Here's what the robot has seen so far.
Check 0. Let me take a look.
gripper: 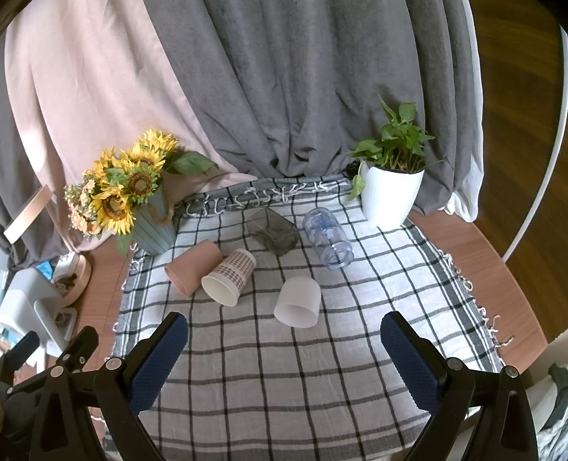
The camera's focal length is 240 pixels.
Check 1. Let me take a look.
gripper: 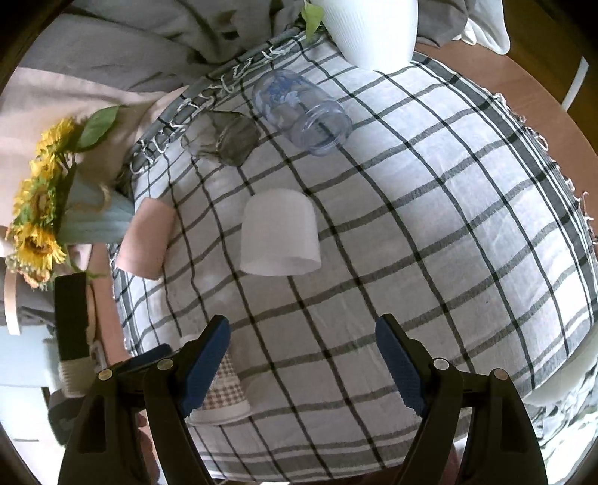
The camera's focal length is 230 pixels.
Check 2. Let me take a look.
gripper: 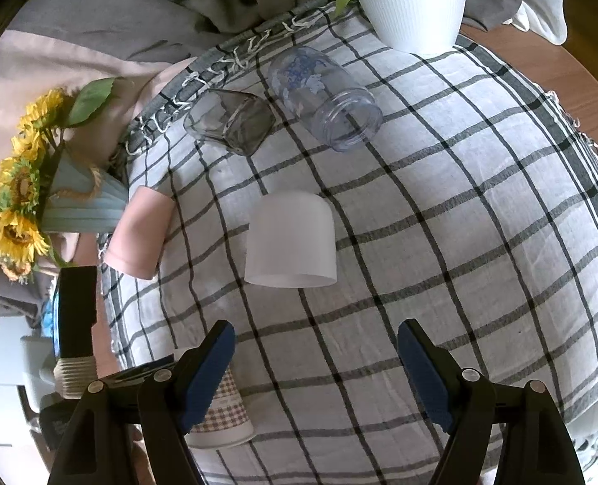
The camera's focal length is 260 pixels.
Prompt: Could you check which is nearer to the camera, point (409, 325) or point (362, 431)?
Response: Point (409, 325)

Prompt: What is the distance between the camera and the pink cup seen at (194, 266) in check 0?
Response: 41.3 centimetres

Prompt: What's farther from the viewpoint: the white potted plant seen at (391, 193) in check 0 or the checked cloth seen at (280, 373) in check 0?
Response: The white potted plant

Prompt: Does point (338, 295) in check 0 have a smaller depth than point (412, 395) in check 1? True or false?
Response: False

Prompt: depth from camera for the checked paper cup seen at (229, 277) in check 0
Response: 37.9 centimetres

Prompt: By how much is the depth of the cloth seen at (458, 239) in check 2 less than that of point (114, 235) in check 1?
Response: 15.7 centimetres

